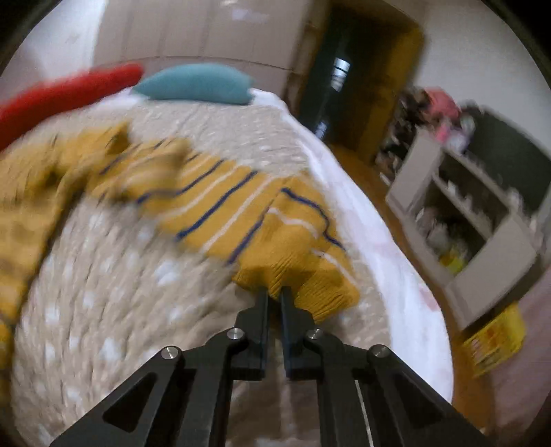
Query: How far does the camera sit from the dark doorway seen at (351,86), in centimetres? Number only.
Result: 228.3
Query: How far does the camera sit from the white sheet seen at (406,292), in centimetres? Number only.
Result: 18.0
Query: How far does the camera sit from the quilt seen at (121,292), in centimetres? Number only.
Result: 11.1
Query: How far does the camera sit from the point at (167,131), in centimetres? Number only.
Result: 31.1
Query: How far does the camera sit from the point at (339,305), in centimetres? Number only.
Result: 12.7
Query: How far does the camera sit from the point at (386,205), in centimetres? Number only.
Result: 155.8
